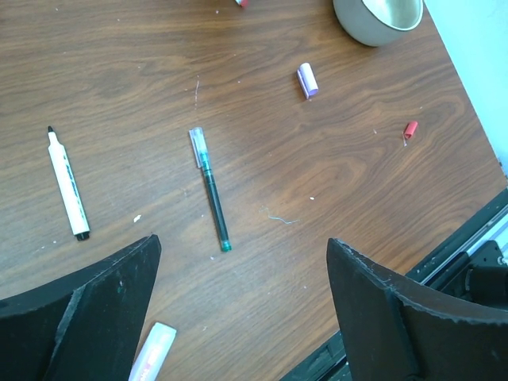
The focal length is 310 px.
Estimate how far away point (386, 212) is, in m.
0.454
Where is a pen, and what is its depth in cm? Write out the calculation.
Position in the image: (196, 132)
Opposite edges: (195, 128), (225, 250)
Span in the image = √((225 − 195)² + (250 − 128)²) = 126 px
True span ≈ 14.1 cm
Distance from the camera = focal length × true span ÷ span in the image = 310 × 14.1 ÷ 126 = 34.7 cm
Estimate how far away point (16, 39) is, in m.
0.297
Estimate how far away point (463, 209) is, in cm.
53.0
